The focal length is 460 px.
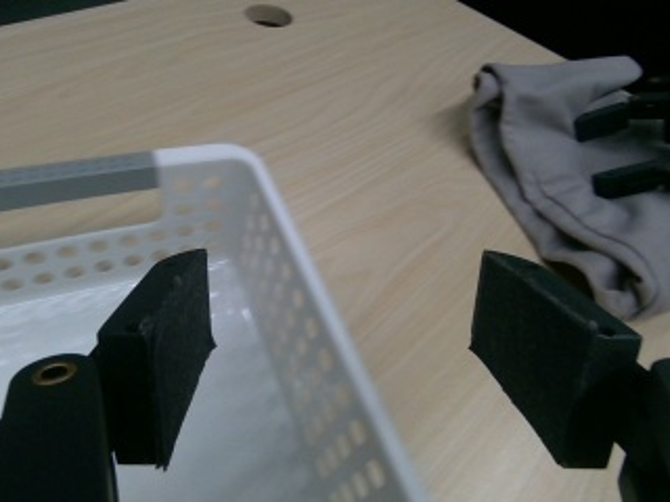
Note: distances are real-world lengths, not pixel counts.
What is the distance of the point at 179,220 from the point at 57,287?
0.072 metres

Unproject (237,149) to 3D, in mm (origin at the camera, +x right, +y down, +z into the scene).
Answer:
(-46, -48, 212)

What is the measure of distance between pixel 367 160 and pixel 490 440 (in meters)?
0.206

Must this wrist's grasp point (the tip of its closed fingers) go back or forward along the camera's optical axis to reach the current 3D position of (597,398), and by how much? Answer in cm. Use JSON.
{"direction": "back", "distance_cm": 4.2}

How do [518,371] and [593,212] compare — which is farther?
[593,212]

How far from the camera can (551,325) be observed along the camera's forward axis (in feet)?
0.256

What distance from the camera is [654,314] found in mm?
291

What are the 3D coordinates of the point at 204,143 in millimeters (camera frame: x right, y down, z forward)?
(-95, -78, 321)

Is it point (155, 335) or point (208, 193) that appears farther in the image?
point (208, 193)

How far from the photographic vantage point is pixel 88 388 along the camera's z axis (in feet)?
0.190

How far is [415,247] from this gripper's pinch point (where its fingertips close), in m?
0.194

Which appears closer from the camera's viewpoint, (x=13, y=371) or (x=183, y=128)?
(x=13, y=371)

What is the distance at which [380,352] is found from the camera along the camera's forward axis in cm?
24.7

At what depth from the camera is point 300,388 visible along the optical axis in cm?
20.8

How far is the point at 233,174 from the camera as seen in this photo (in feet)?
0.704

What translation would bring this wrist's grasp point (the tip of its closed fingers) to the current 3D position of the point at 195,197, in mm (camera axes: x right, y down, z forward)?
(-70, -34, 105)

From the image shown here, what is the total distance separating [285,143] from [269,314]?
0.160 metres

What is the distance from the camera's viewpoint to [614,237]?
30.0cm

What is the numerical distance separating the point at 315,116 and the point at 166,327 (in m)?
0.320

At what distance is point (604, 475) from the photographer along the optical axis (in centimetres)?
23.2

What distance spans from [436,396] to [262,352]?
9.3 centimetres

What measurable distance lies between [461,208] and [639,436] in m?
0.277

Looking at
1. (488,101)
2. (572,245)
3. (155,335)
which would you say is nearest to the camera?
(155,335)

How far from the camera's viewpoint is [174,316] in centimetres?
7.6

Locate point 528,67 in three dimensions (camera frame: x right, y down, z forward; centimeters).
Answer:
(15.8, -15.1, 38.3)

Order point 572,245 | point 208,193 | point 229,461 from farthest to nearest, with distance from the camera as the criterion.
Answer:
1. point 572,245
2. point 208,193
3. point 229,461

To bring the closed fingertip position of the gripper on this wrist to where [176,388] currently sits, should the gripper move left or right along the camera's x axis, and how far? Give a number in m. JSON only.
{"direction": "left", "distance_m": 0.029}
